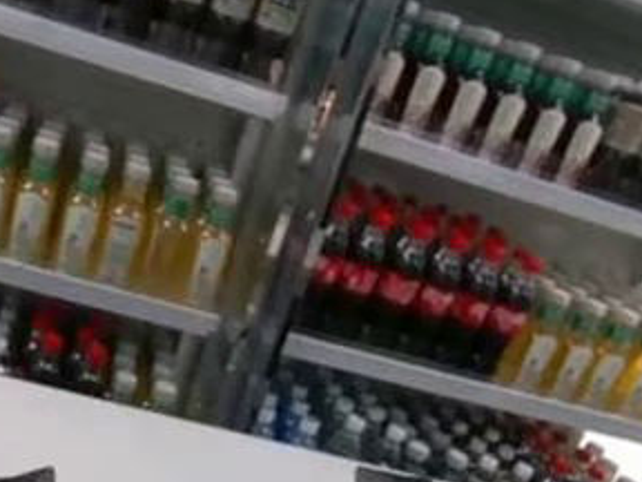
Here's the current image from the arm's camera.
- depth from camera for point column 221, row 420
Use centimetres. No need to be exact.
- about 115 centimetres
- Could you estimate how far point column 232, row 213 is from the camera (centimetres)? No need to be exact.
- about 117 centimetres
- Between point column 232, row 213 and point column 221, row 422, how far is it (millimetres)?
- about 334 millimetres
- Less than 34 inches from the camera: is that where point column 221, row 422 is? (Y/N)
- N
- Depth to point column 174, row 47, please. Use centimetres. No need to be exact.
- about 113 centimetres
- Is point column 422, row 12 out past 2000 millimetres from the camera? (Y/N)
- N
